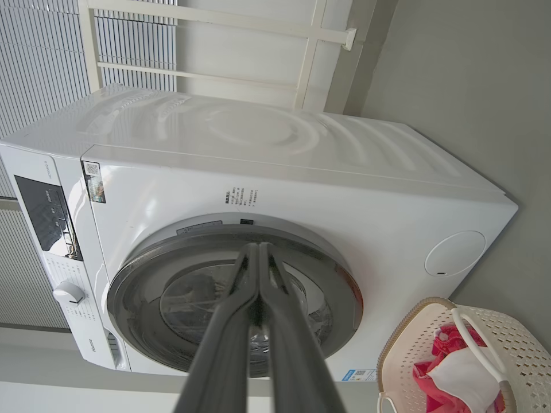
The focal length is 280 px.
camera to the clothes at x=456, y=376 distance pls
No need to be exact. Approx. 0.43 m.
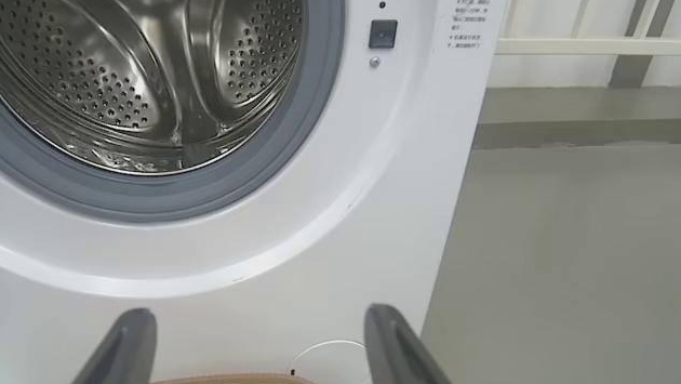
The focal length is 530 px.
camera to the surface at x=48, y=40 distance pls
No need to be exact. Approx. 0.58 m.
